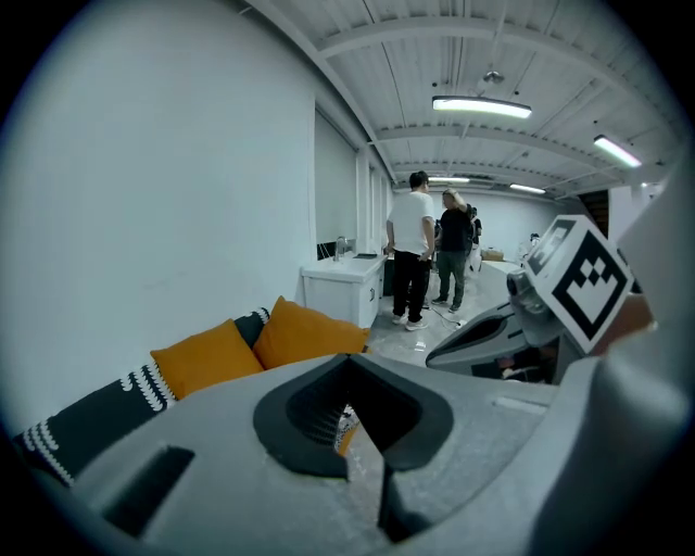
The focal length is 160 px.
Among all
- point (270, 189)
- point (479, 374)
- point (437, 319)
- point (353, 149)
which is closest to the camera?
point (479, 374)

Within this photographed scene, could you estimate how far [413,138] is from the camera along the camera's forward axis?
2.216m

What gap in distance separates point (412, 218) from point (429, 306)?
1417mm

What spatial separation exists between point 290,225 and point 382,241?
3.394 metres

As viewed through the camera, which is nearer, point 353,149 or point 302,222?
point 302,222

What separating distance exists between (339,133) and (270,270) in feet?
7.384

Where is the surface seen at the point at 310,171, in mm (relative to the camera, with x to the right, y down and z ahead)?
(-318, -883, 1225)

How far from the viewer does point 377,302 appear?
69.63 inches

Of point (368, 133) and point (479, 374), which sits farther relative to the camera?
point (368, 133)

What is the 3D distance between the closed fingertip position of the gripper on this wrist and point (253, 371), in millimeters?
667

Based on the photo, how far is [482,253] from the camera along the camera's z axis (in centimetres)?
416.9

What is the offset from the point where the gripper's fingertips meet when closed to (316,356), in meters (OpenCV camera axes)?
(-0.139, 0.287, 0.530)

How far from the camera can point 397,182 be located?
4.697 m

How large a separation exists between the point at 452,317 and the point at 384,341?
1.093 m

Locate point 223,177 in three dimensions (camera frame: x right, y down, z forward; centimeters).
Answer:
(-60.7, -48.0, 61.4)

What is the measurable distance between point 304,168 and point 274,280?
91.2 centimetres

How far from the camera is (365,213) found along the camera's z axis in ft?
9.178

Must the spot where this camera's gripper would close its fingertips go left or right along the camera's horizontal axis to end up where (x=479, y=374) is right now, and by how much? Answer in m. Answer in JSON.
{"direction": "right", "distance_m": 0.106}

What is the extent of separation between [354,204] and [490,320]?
2819 mm

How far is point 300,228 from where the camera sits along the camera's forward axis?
1.204 m

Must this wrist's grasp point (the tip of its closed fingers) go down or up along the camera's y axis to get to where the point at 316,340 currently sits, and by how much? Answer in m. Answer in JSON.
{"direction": "down", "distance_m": 0.226}

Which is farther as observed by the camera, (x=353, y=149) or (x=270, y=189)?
(x=353, y=149)

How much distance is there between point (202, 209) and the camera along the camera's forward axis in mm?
557

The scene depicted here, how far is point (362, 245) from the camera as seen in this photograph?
2.943 metres

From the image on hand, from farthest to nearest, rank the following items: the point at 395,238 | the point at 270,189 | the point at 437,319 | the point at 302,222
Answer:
the point at 437,319
the point at 395,238
the point at 302,222
the point at 270,189

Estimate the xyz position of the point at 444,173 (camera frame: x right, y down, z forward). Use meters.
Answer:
(2.603, -2.766, 3.612)

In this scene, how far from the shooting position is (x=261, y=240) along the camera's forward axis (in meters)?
0.891
